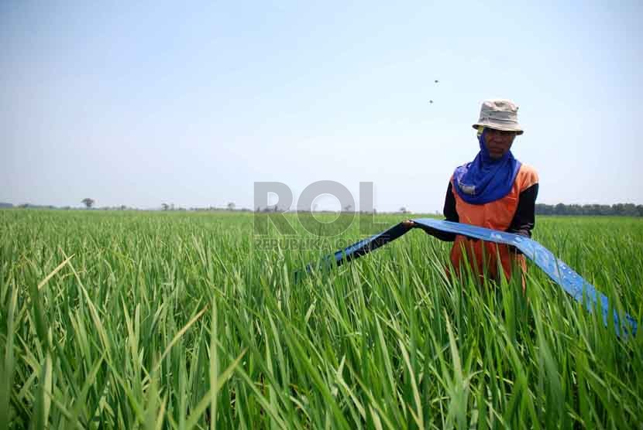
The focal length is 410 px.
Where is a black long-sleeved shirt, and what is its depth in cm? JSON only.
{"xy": [517, 222], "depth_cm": 204.6}
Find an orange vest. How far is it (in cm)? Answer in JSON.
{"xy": [491, 221], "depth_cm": 204.8}
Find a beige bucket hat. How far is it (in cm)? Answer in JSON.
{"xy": [500, 116], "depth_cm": 197.1}
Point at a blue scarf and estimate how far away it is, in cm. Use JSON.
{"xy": [486, 176], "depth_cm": 204.5}
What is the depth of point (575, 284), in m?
1.433
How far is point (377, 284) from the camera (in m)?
1.584
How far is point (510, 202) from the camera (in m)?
2.004
